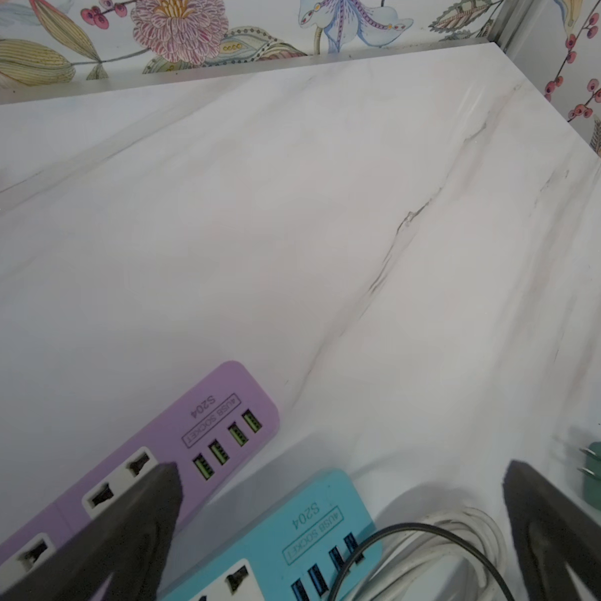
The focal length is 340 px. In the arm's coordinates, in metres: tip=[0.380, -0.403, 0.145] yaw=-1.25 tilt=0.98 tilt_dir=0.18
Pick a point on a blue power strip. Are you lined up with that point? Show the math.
Blue power strip: at (299, 532)
Spot straight below the gripper: (306, 486)
Gap right in the image ≈ -0.003 m
Gap up in the image ≈ -0.019 m
Image right, in the arm's axes = (cos(yaw), sin(yaw)) = (cos(-1.25), sin(-1.25)) = (0.315, -0.949)
Image up, in the arm's axes = (-sin(yaw), cos(yaw)) = (0.949, 0.315)
Move = gap right × image right + gap up × image up = -0.003 × (0.315, -0.949) + (-0.019) × (0.949, 0.315) = (-0.019, -0.003) m
Target = tip + move = (0.380, -0.403) + (-0.019, -0.003) = (0.361, -0.406) m
Distance to move = √((-0.019)² + (-0.003)²) = 0.019 m
Lined up (within 0.02 m)? 0.019 < 0.02, so yes
